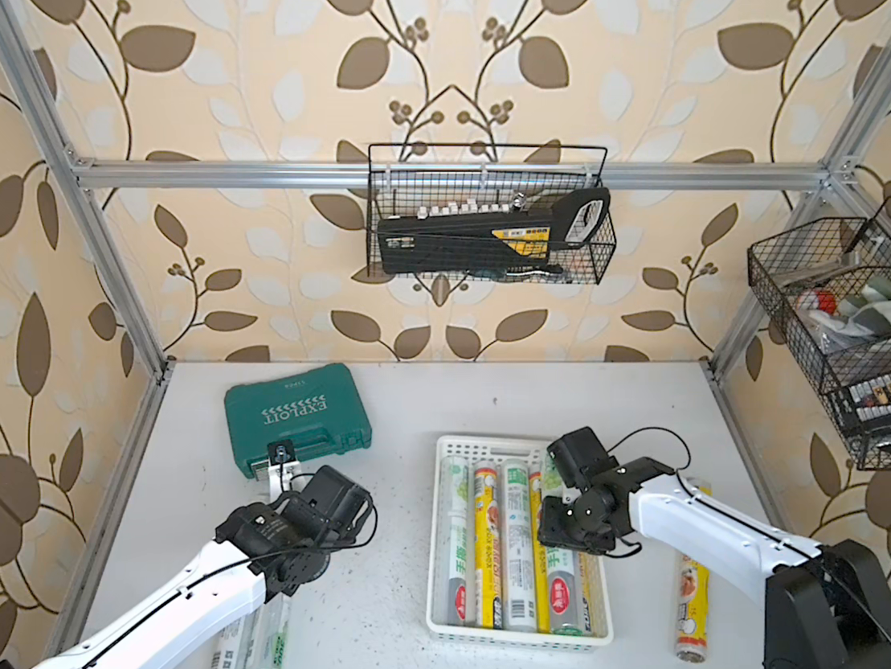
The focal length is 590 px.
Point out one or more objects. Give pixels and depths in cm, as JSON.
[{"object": "clear wrap roll thin", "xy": [267, 625], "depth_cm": 84.5}, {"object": "yellow plastic wrap roll", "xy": [488, 490], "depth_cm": 99.3}, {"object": "green plastic tool case", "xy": [319, 411], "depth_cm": 108.3}]
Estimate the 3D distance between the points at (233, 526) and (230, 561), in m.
0.046
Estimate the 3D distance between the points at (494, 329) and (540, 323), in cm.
9.2
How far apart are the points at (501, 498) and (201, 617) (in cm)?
60.0
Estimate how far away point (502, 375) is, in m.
1.222
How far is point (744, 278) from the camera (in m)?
0.906
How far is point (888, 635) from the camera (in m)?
0.467
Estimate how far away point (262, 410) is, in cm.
108.5
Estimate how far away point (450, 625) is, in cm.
84.6
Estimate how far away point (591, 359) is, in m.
1.241
